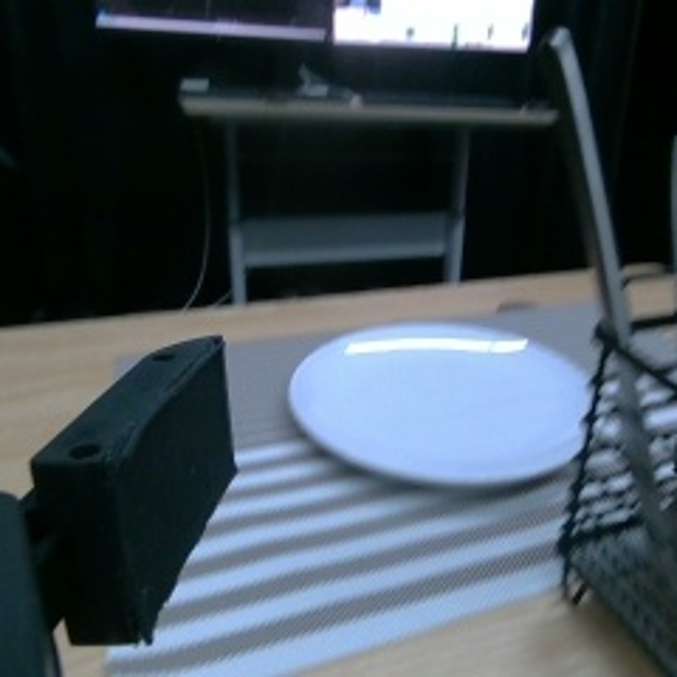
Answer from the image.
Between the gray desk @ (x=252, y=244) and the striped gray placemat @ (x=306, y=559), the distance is 167 cm.
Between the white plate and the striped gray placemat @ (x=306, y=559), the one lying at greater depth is the white plate.
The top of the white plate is 2 cm above the table.
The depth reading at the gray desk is 186 cm.
